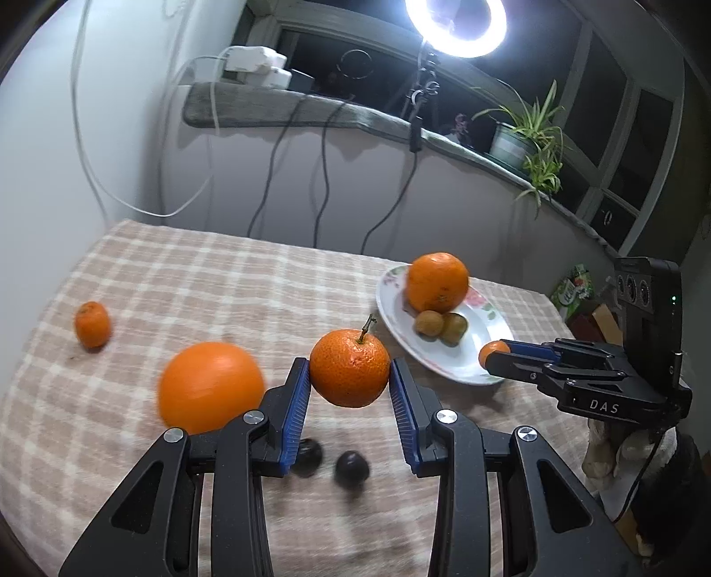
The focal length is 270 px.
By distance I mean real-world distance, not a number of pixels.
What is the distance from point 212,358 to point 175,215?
467mm

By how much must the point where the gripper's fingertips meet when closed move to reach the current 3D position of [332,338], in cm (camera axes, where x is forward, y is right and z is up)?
(-1.3, -0.8, 1.6)

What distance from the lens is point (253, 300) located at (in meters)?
0.258

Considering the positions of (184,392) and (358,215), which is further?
(358,215)

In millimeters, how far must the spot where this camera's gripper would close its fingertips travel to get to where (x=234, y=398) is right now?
67

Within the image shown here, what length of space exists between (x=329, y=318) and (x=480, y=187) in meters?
0.467

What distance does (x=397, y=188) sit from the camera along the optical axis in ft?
1.652

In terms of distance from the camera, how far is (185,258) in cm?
27.2

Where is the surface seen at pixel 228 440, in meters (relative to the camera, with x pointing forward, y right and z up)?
(0.065, -0.035, -0.042)

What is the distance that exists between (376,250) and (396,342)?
35.4cm

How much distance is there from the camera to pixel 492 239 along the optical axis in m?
0.616

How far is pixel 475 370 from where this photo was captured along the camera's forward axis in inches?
9.99

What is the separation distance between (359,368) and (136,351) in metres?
0.192

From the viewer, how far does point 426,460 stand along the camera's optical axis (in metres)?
0.065

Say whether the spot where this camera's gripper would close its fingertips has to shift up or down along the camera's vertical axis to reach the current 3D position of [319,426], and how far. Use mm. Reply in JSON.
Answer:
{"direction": "down", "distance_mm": 62}

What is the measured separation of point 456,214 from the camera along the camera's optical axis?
0.557m

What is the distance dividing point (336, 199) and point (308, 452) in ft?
1.487

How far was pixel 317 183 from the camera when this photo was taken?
0.477 m

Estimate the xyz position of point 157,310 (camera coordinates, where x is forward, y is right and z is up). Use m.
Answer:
(0.209, -0.181, -0.013)

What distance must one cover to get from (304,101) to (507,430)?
53.3 cm

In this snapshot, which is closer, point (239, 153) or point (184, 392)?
point (184, 392)

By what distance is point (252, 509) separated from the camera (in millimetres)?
44

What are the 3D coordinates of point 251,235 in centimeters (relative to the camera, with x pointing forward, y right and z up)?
(52.4, -20.3, 12.4)

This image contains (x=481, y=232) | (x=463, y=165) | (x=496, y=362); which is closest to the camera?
(x=496, y=362)

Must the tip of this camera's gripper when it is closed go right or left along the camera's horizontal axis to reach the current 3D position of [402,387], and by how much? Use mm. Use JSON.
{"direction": "right", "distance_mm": 20}

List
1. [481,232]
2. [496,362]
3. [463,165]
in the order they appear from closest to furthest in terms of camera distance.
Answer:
[496,362], [463,165], [481,232]

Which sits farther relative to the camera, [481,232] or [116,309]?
[481,232]
